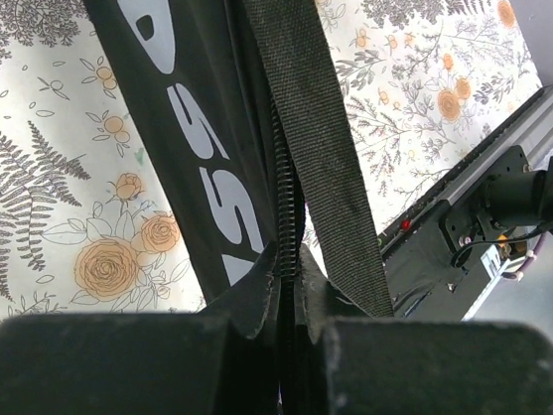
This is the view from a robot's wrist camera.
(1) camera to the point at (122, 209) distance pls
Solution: Approx. 270 millimeters.
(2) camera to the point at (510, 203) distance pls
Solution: Approx. 425 millimeters.
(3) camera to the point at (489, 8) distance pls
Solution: Approx. 518 millimeters.
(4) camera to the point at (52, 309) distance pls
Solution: Approx. 246 millimeters.
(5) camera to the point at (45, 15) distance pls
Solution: Approx. 257 millimeters.
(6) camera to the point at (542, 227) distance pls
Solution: Approx. 391 millimeters.
